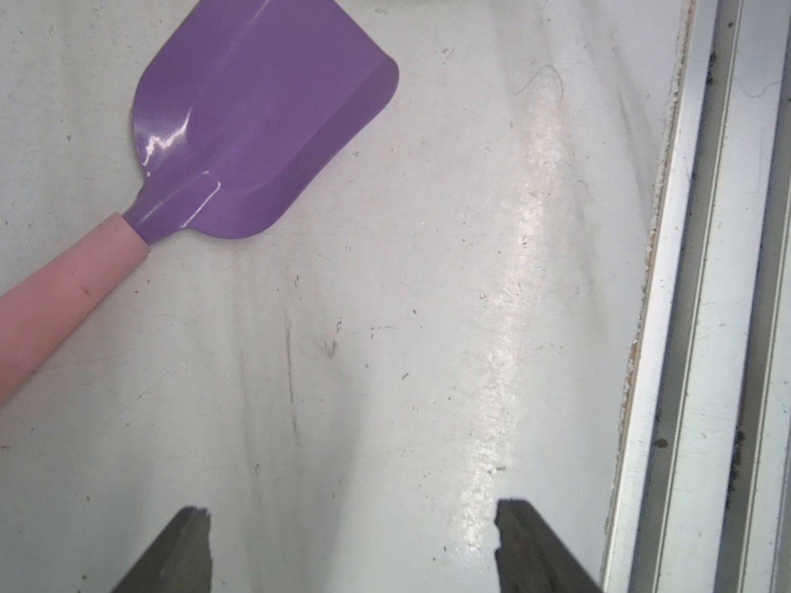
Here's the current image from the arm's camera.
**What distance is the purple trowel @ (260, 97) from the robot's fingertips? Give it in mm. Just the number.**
127

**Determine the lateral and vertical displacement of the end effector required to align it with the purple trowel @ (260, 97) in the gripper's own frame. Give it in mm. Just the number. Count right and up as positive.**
[-25, 59]

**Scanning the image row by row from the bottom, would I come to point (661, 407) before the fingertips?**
no

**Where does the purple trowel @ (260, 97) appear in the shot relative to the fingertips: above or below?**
above

